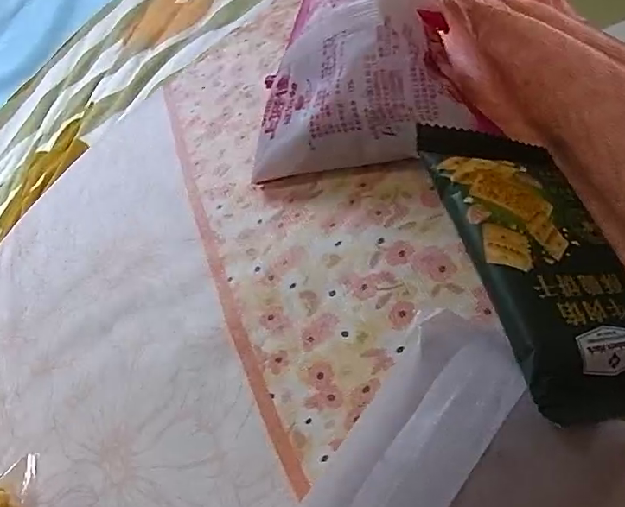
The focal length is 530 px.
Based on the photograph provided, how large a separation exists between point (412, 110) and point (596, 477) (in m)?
0.120

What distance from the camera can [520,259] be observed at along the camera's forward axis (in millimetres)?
117

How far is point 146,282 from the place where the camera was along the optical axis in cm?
22.3

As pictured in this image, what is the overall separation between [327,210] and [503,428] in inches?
4.54

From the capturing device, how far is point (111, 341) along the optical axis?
8.51 inches

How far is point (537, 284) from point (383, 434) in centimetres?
4.9

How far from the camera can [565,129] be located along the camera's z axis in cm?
13.3

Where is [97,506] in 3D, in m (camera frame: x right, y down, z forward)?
(-0.091, 0.090, 0.179)

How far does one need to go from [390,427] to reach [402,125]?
0.326 feet

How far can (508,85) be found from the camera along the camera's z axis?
0.528 ft

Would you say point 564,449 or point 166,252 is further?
point 166,252

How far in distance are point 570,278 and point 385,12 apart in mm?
105

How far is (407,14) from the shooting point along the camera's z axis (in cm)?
16.5

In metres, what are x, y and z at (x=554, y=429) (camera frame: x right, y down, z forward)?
(0.050, 0.036, 0.097)

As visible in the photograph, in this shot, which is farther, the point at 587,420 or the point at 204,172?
the point at 204,172

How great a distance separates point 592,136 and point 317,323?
0.101 meters

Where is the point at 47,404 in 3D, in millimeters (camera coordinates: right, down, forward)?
(-129, 60, 221)

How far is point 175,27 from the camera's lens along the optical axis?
0.809 meters

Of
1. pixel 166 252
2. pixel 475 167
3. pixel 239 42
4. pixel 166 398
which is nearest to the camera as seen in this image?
pixel 475 167

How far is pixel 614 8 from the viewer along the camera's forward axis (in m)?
0.416

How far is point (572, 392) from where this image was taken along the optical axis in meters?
0.098

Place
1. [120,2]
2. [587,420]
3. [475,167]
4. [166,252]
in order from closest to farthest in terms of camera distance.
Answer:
[587,420] → [475,167] → [166,252] → [120,2]

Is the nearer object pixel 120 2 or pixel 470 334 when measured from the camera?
pixel 470 334
